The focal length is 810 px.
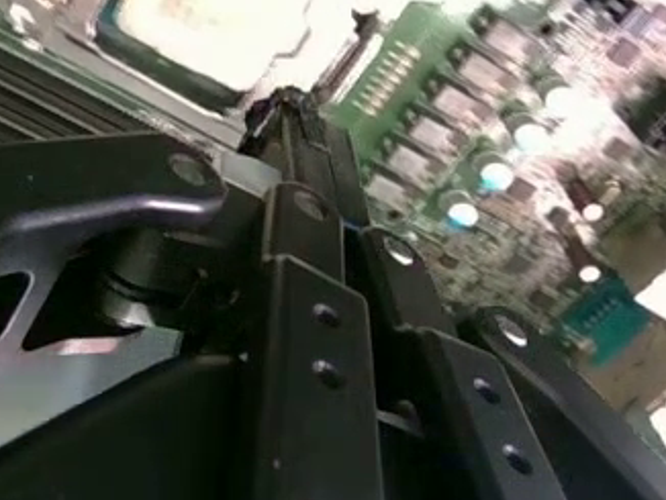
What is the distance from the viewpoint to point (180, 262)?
111 millimetres

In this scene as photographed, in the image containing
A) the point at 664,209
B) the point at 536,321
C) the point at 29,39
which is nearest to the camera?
the point at 29,39

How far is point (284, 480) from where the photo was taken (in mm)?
70

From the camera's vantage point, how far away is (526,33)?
8.27 inches

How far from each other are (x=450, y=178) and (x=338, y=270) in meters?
0.13

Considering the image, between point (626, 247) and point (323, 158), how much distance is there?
0.13 metres

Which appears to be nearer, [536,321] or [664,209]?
[664,209]

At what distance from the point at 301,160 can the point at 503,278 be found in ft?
0.43

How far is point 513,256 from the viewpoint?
0.25 meters

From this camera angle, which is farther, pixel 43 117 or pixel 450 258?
pixel 450 258

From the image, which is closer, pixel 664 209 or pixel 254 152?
pixel 254 152

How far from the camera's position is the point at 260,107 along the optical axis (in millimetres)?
170

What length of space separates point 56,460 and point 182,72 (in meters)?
0.15

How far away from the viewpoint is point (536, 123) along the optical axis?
0.22m

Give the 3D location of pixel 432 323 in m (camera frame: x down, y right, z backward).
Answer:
(0.010, 0.013, -0.114)

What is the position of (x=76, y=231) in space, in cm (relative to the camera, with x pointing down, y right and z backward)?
(-0.2, -3.1, -9.6)

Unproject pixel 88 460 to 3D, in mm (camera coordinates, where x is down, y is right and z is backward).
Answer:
(19, -22, -71)

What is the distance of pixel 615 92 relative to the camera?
225 mm

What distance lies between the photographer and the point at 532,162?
0.773ft

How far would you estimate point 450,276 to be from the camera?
257 millimetres

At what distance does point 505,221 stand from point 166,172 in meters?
0.15

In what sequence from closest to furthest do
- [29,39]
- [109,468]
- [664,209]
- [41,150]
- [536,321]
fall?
[109,468] → [41,150] → [29,39] → [664,209] → [536,321]
